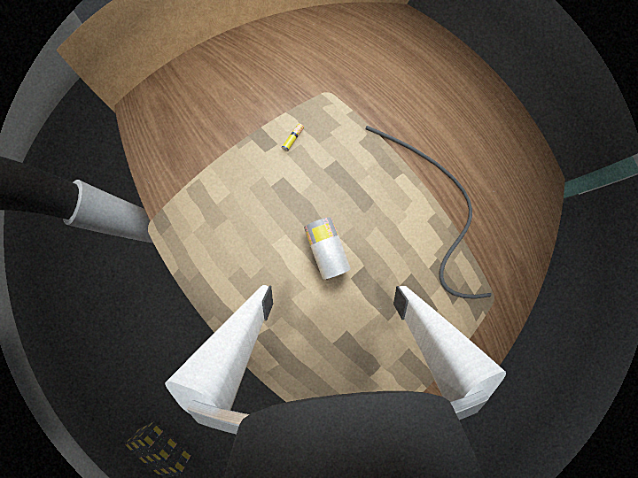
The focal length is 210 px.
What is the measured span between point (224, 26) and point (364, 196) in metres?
0.529

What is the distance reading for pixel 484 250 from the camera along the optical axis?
0.274 metres

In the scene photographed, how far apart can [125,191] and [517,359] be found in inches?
74.86

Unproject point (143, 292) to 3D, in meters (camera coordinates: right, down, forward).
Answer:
(-0.977, 0.298, 0.846)

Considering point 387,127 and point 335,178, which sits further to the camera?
point 387,127

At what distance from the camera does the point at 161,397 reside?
2.503 ft

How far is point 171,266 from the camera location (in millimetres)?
223

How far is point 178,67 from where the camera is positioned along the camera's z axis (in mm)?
262

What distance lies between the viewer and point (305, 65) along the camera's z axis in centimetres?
28.4

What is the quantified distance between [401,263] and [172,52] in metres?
0.624

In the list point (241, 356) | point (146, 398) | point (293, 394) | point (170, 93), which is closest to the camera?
point (241, 356)

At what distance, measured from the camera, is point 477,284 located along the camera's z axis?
0.264 metres

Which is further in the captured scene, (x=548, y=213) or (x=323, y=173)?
(x=548, y=213)

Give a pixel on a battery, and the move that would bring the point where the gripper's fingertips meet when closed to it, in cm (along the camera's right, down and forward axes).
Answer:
(327,248), offset (-0.3, -3.3, 6.2)

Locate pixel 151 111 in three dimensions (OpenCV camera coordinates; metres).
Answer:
(-0.306, -0.233, 0.245)

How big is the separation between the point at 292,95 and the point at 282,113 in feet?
0.144

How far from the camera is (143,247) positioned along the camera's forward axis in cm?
87.8

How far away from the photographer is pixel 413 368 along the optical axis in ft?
0.781
